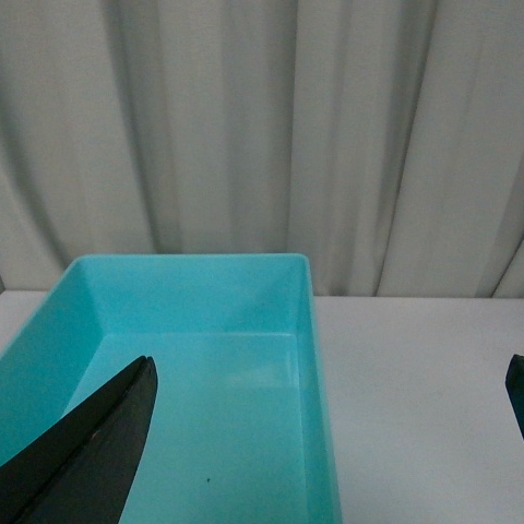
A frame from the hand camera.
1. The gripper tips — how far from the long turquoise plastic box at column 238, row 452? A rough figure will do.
About 300 mm
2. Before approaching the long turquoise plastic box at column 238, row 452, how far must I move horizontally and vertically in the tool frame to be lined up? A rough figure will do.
48 mm to the left, 248 mm down
